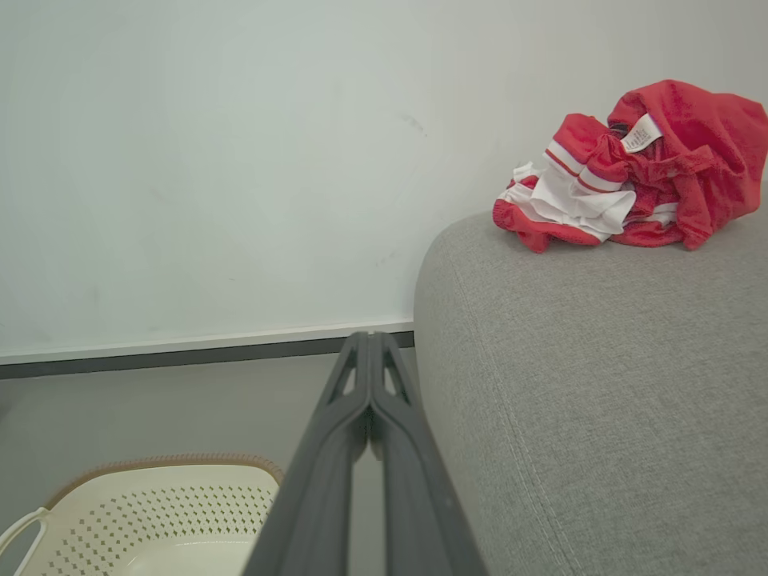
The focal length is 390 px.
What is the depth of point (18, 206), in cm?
66.6
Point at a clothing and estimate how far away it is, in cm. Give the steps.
Position in the image: (631, 172)
Edge pixels: (630, 91), (633, 244)
Apparent size = √((633 − 630)² + (244 − 91)²) = 153 px
True size ≈ 13.4 cm
Depth = focal length × true size ÷ apparent size = 390 × 13.4 ÷ 153 = 34.2 cm
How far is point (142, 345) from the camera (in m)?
0.832
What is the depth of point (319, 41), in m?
0.532
